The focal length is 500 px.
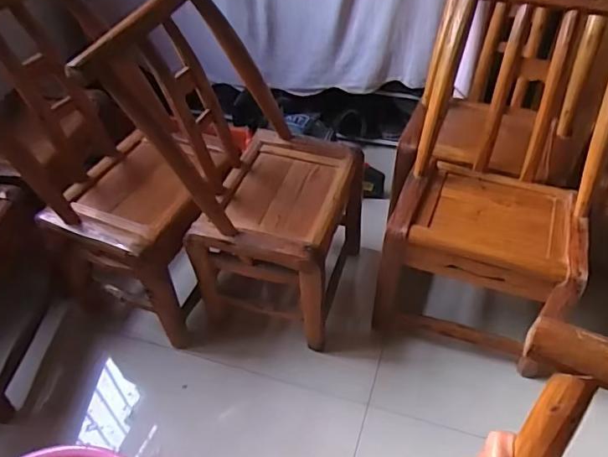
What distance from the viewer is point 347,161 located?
1.089m

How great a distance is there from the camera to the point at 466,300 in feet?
3.818

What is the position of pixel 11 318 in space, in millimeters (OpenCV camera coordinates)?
(-591, 183, 1015)

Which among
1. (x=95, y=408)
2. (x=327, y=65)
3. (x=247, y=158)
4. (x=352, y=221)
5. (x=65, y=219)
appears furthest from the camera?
(x=95, y=408)

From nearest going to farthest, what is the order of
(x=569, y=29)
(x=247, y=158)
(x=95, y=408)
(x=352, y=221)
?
(x=569, y=29), (x=247, y=158), (x=352, y=221), (x=95, y=408)

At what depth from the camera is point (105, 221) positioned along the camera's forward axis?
0.999 meters

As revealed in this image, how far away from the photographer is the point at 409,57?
4.564 feet

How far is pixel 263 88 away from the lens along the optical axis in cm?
110.7

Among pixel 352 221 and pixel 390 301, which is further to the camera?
pixel 352 221

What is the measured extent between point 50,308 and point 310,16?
3.263ft

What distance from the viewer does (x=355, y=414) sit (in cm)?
99.0

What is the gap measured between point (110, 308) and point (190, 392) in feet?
1.127

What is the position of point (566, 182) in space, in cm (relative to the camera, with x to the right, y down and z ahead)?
(56.2, -9.8, 104.7)

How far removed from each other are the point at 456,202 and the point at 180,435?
2.394 ft

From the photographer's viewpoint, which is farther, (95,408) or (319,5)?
(95,408)

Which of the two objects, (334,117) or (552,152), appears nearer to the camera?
(552,152)

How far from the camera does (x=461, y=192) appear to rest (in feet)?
3.365

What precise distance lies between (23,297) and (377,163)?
0.985 metres

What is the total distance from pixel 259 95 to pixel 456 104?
52.8 centimetres

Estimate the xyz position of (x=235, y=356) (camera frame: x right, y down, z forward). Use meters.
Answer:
(-0.154, 0.292, 1.115)

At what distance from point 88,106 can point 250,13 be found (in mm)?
584

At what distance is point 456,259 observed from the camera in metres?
0.936

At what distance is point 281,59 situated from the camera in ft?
4.968
